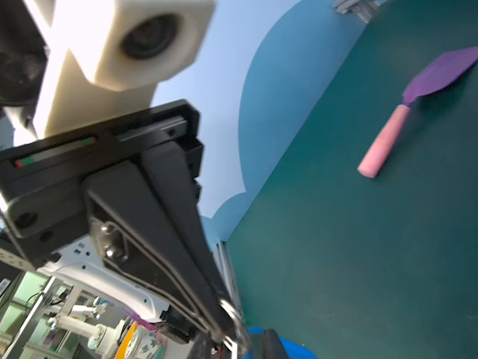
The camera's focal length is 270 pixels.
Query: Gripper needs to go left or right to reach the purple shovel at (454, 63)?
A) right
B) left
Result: A)
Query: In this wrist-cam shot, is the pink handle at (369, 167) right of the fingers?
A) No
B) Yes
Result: B)
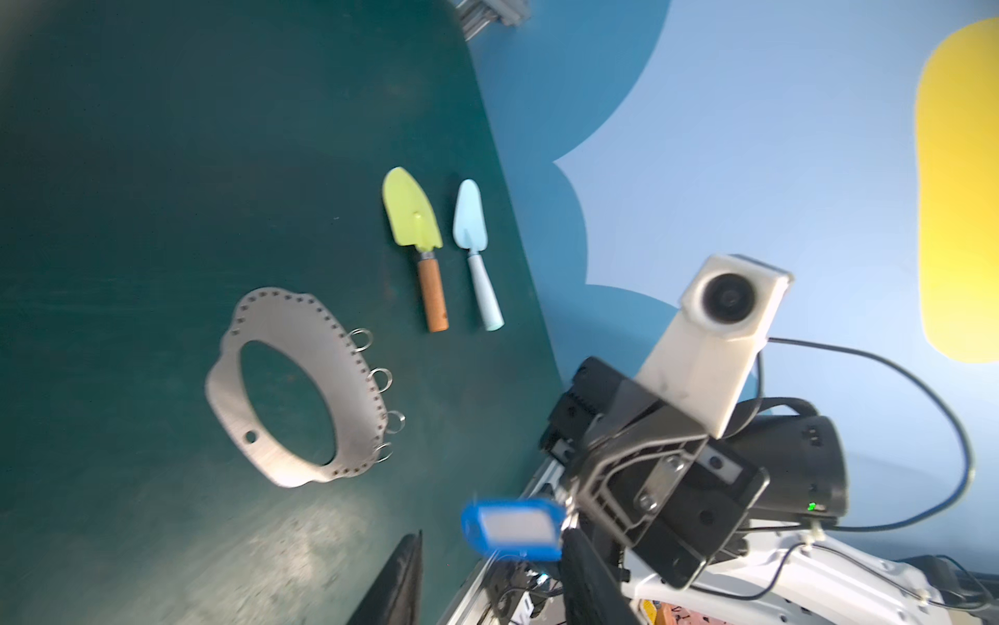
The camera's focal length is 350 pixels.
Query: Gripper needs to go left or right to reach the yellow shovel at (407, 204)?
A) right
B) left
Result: B)
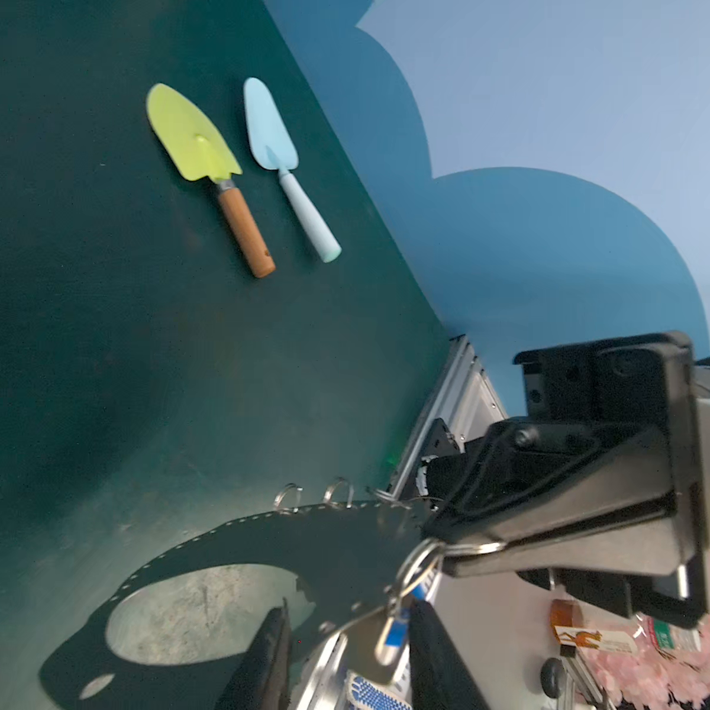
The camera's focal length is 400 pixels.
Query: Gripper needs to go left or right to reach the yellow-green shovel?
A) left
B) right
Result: A)
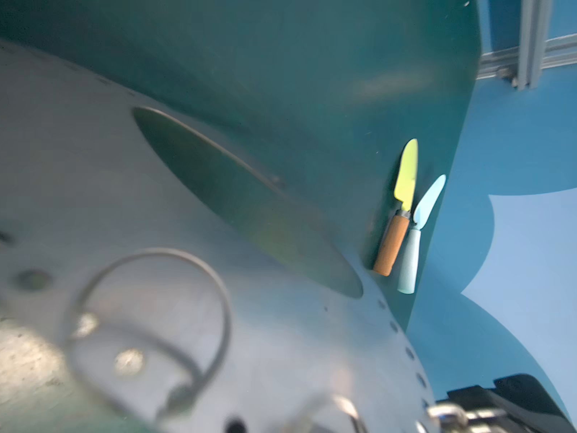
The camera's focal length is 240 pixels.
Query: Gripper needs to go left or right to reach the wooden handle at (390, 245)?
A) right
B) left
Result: A)
